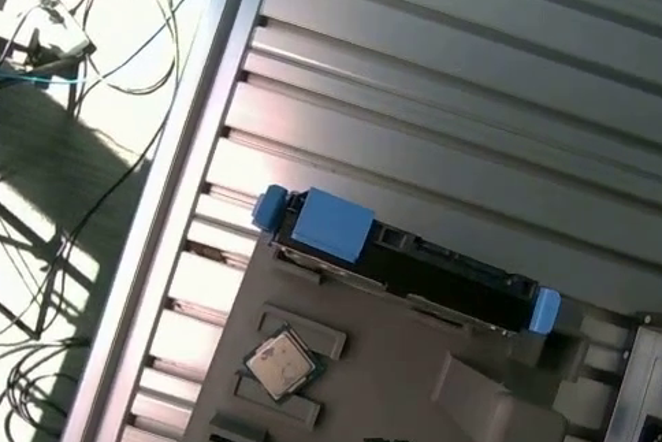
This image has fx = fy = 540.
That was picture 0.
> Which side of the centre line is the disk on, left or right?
right
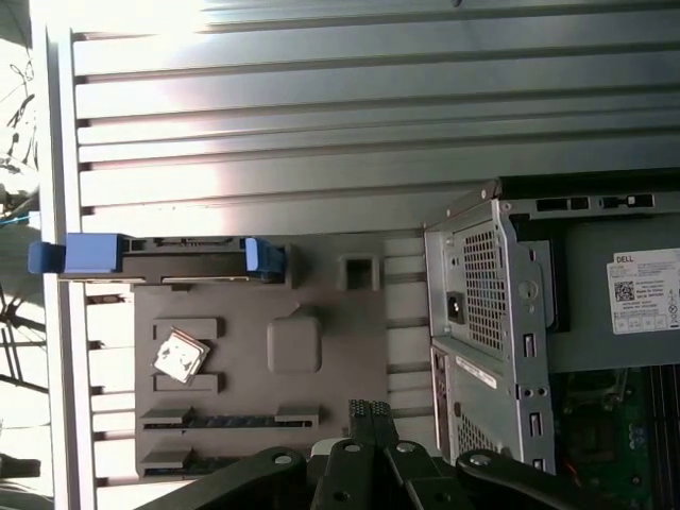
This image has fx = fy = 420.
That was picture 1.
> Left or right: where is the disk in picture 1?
left
